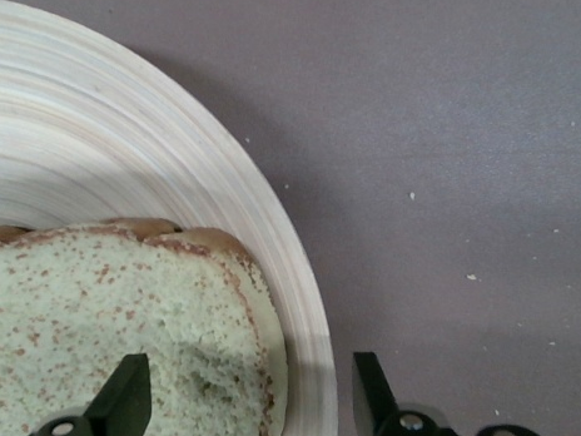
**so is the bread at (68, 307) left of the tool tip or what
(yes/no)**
Yes.

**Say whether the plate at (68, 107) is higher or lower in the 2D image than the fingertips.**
In the 2D image, the plate at (68, 107) appears higher than the fingertips.

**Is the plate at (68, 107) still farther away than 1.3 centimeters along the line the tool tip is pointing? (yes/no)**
Yes.

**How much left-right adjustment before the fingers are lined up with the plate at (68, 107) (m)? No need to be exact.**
Should be 0.07 meters left.

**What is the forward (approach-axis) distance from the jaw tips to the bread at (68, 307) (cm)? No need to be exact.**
Roughly 2 centimeters.

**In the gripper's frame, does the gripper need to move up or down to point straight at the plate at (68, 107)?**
It's up in the gripper's frame.

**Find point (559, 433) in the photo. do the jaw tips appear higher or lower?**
The jaw tips are higher in the photo.

